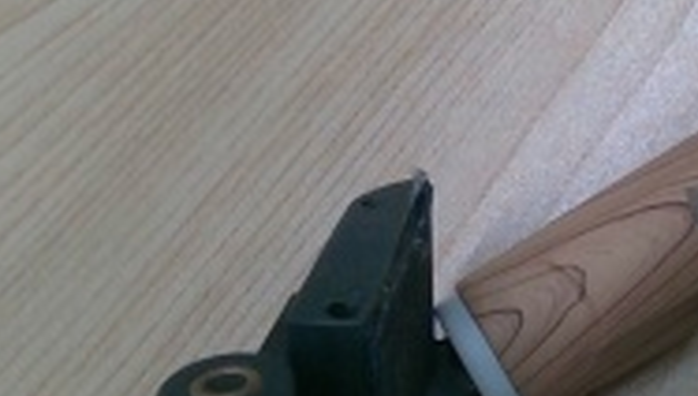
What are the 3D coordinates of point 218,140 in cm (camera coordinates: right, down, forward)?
(-2.2, -1.0, 14.8)

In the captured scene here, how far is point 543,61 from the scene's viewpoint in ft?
0.440

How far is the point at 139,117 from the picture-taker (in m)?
0.154

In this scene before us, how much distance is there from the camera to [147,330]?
0.142m

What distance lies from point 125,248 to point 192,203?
0.044 feet

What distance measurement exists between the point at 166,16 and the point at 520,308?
0.294ft

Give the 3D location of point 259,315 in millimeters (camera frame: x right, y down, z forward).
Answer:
(-14, 19, 137)

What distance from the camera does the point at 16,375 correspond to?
0.482 feet

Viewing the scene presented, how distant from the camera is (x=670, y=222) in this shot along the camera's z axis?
0.103 m

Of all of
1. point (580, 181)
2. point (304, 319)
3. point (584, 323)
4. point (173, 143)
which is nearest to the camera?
point (304, 319)

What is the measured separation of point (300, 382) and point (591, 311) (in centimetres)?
4.7

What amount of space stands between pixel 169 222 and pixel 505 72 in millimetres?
62

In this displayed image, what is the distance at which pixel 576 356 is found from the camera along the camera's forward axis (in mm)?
105

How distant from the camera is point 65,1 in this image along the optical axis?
165mm

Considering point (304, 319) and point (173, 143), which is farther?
point (173, 143)

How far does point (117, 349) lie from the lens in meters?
0.143

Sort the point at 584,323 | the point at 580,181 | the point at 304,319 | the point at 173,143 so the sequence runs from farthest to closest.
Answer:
the point at 173,143
the point at 580,181
the point at 584,323
the point at 304,319

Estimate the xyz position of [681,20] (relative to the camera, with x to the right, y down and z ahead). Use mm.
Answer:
(56, -30, 129)

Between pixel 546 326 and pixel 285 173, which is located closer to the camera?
pixel 546 326

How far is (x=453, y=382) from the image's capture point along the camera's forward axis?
0.121 metres

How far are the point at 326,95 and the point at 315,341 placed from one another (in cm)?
7.8

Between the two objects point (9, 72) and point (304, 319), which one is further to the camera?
point (9, 72)
